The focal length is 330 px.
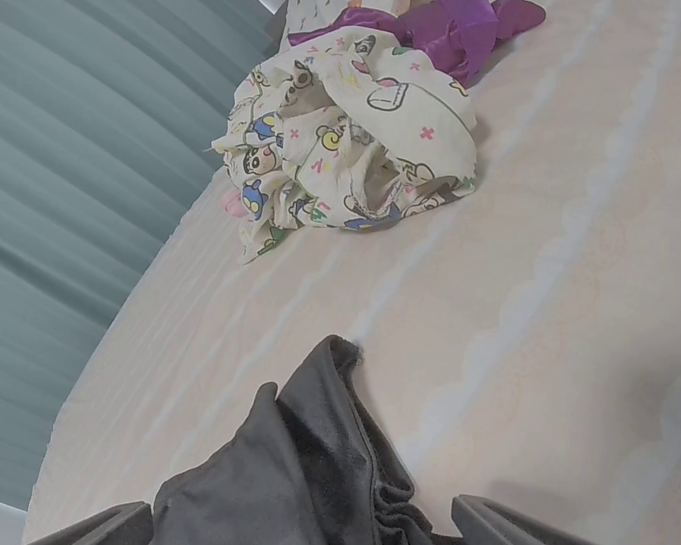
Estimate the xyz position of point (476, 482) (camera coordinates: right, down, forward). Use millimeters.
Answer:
(54, 75, 104)

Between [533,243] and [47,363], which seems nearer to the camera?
[533,243]

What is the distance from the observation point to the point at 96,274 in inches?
50.39

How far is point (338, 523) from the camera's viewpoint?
0.345 ft

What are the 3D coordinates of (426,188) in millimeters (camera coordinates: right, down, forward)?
(56, -55, 214)

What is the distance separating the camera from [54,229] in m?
1.14

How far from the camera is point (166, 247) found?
101.0 cm

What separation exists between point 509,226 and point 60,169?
63.61 inches

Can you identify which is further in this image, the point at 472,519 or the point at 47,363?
the point at 47,363

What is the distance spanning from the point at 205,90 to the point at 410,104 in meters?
1.48

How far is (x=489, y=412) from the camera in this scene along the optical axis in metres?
0.12

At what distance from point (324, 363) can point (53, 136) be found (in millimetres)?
1598

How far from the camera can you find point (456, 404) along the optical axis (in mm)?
130

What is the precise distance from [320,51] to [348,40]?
27mm

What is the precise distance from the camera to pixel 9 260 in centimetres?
104.6

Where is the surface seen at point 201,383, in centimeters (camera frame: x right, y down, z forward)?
(-13.2, 10.3, 28.3)

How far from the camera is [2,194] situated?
0.98 m

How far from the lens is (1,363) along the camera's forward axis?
1.09 metres

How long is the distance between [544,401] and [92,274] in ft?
5.50

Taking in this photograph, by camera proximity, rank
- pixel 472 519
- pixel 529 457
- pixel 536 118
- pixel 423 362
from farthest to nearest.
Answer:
pixel 536 118, pixel 423 362, pixel 529 457, pixel 472 519

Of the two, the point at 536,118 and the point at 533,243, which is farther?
the point at 536,118

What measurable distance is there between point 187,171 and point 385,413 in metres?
1.51

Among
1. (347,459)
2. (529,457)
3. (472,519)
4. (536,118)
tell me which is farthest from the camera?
(536,118)
